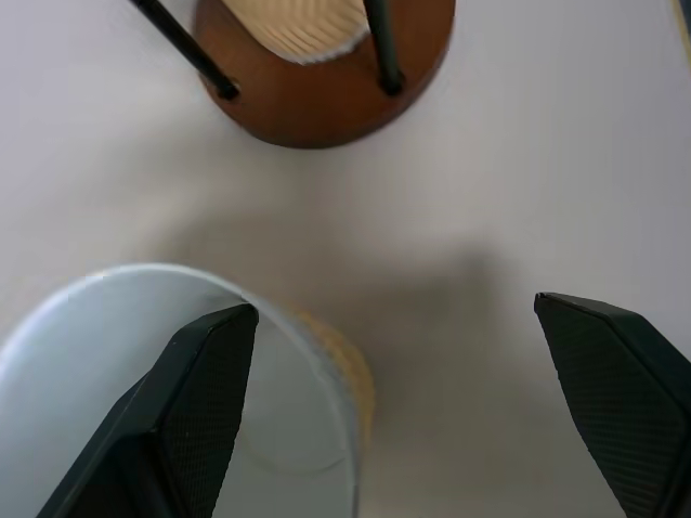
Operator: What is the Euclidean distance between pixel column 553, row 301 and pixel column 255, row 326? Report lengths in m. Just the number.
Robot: 0.068
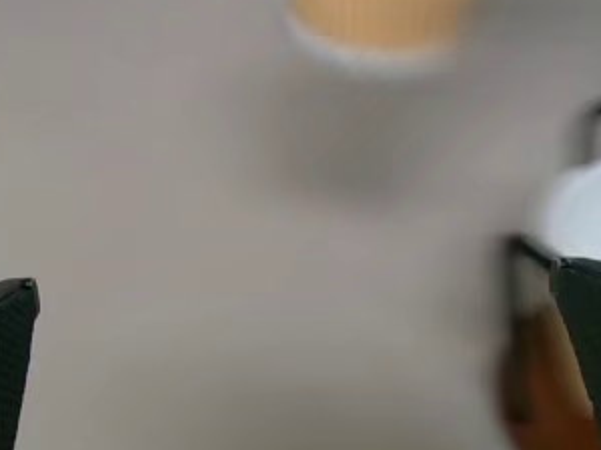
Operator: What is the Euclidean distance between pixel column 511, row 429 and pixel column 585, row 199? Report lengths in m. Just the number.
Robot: 0.107
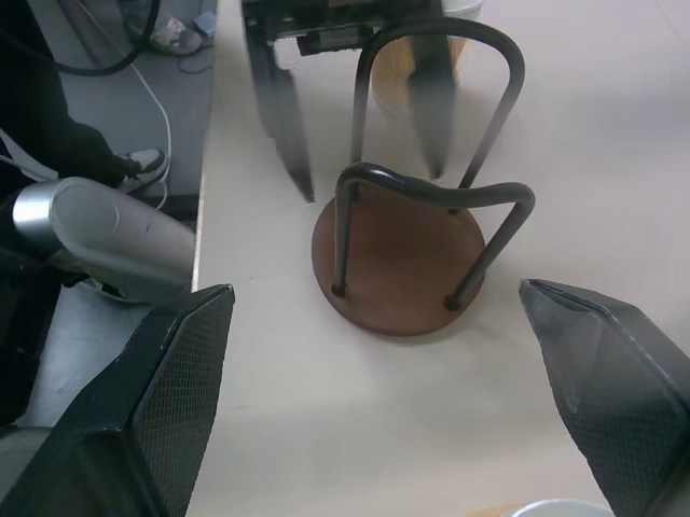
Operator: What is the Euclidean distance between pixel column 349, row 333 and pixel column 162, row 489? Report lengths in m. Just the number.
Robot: 0.178
